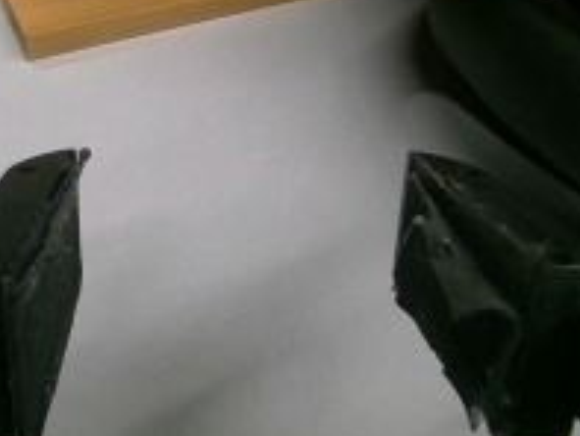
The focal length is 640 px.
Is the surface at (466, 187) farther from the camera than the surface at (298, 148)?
no
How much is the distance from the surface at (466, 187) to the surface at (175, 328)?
7.7 centimeters
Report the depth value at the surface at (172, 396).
13.6 centimeters
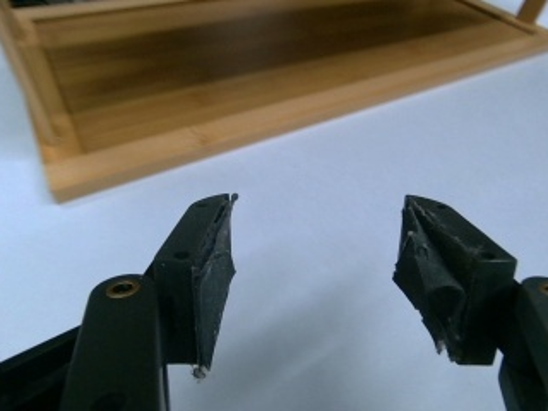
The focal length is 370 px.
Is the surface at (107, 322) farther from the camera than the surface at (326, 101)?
no
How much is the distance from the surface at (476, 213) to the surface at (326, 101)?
11.7 centimeters
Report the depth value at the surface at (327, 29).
33.7 centimeters
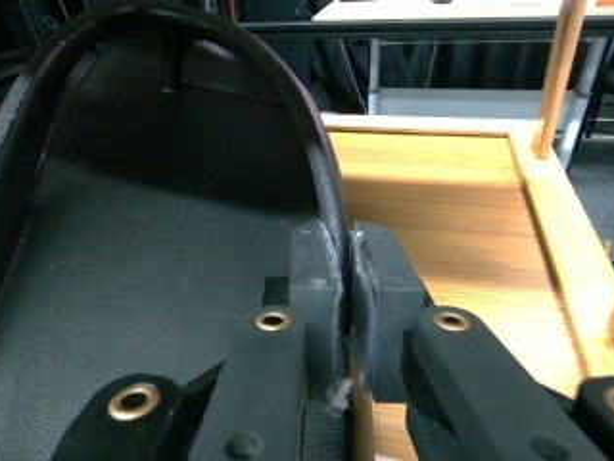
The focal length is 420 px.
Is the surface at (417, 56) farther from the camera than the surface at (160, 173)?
yes
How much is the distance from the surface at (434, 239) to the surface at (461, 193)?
4.3 centimeters
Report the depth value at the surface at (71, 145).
17.5 centimeters
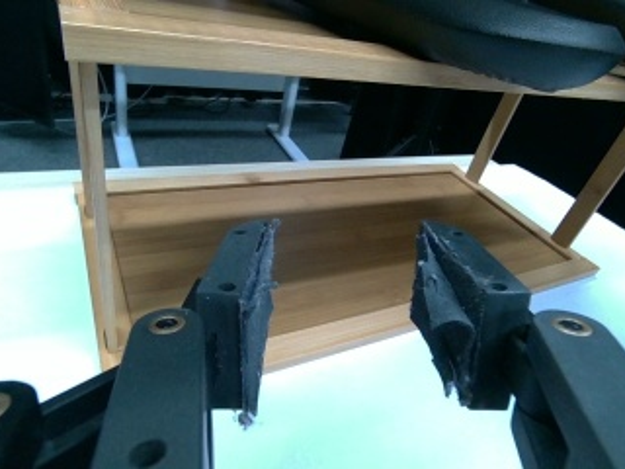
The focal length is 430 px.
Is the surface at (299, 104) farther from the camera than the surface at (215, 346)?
yes
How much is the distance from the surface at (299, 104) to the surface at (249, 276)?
268.0 centimeters
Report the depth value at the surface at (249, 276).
8.1 centimeters
